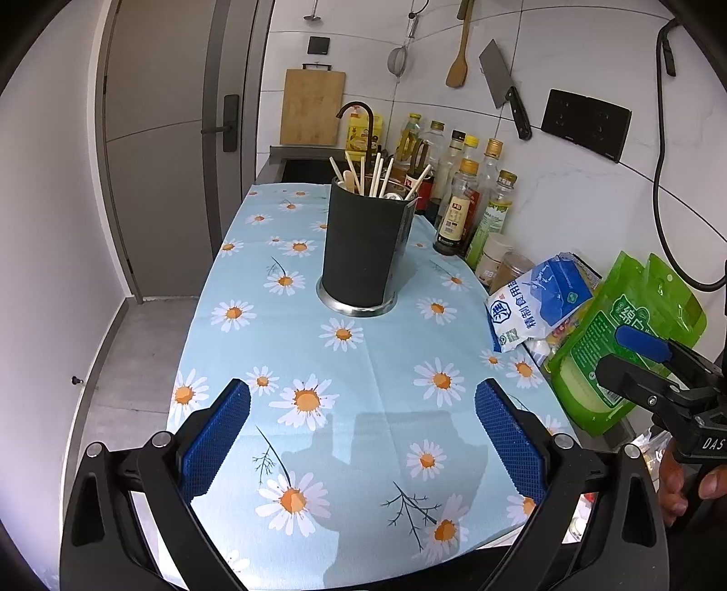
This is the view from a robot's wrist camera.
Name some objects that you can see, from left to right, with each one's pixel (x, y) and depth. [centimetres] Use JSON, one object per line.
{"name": "wooden cutting board", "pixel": [312, 99], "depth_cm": 95.3}
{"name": "wooden spatula", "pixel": [349, 177], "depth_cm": 33.6}
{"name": "yellow package", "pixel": [356, 140], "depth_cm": 107.7}
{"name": "black utensil holder", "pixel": [367, 237], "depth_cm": 31.1}
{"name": "glass bottle", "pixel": [410, 133], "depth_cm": 68.1}
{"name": "glass bottle", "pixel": [428, 150], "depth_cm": 62.4}
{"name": "glass bottle", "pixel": [448, 240], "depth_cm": 53.5}
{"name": "glass bottle", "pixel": [451, 159], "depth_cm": 56.9}
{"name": "glass bottle", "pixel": [470, 152], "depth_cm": 51.1}
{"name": "glass bottle", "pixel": [489, 172], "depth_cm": 45.9}
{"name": "glass bottle", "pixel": [501, 198], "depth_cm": 44.0}
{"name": "blue white salt bag", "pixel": [532, 305], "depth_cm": 36.3}

